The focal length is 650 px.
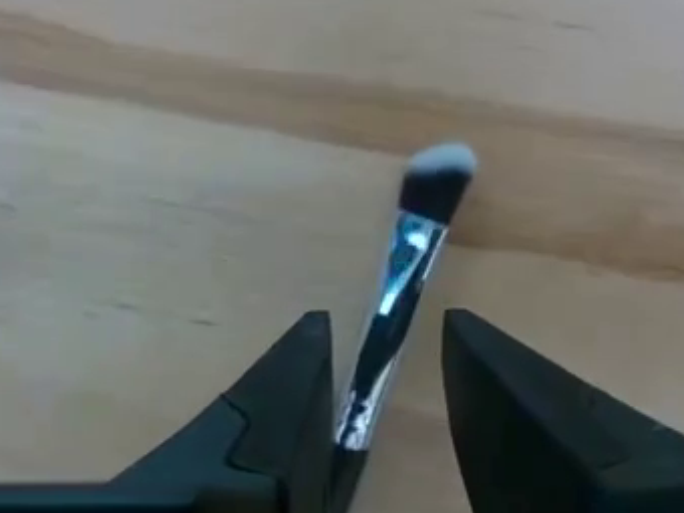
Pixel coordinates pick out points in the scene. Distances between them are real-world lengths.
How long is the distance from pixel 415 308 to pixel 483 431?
34 mm

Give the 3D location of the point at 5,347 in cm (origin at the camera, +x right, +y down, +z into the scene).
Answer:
(-6.5, 1.7, 12.5)

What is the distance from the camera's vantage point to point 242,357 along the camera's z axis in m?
0.122

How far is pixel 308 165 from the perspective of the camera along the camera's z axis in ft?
0.373

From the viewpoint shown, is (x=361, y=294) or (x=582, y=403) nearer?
(x=582, y=403)

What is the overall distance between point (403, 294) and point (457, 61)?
1.60 inches

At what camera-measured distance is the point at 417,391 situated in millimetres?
120

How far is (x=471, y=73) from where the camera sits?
0.356 ft

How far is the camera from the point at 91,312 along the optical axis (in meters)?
0.122

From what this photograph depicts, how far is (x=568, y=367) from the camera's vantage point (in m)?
0.117

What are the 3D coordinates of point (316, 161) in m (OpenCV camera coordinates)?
(-0.004, -0.017, 0.113)

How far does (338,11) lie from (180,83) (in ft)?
0.099

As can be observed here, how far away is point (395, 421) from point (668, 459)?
6.3cm

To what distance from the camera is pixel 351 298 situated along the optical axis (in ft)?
0.385

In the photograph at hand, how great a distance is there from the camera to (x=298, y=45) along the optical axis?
11.0 cm

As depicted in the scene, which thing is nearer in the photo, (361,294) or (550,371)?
(550,371)

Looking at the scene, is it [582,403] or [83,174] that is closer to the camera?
[582,403]

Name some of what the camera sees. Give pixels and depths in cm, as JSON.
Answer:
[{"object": "thin dark makeup brush", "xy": [405, 268], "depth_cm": 11.4}]
